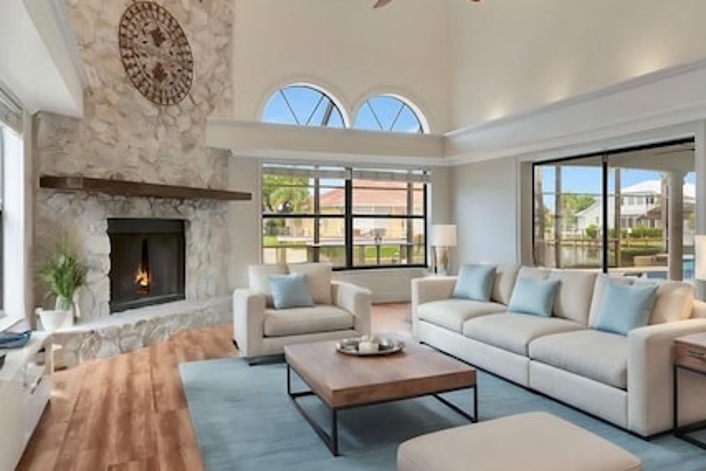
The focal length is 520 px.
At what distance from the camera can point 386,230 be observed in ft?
29.3

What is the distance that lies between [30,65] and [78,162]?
178 cm

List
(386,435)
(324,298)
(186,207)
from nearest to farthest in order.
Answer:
(386,435), (324,298), (186,207)

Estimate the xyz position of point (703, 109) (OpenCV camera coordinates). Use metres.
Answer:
(3.24, -1.16, 4.63)

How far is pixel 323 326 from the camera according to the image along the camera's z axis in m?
5.09

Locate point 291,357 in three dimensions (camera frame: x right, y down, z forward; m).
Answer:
(-0.42, 0.86, 3.74)

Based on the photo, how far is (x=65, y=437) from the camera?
3.36 meters

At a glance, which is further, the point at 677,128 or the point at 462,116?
the point at 462,116

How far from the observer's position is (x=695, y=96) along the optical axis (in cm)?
468

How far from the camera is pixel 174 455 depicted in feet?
10.1

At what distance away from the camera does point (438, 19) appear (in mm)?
8675

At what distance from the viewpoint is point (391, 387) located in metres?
3.01

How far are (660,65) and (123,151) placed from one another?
5.73 meters

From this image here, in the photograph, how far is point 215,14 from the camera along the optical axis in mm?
7083

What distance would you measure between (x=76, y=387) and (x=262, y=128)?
417 cm

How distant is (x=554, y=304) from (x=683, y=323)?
1285 mm

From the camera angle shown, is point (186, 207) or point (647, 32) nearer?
point (647, 32)

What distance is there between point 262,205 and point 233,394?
4.19m

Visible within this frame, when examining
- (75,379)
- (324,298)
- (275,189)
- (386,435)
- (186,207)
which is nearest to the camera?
(386,435)

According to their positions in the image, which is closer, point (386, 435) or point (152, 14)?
point (386, 435)

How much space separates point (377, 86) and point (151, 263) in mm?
4312

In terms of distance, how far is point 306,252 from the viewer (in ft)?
27.7

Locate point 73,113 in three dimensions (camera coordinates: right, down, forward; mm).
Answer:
(-2790, -1232, 5464)
